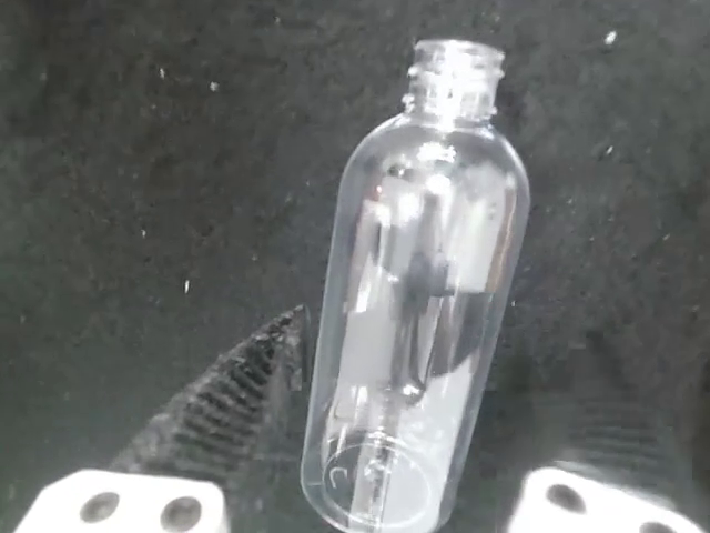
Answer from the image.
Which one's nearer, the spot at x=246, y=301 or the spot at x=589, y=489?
The spot at x=589, y=489
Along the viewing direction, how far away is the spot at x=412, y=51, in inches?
4.8 inches
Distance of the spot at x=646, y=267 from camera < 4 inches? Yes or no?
No
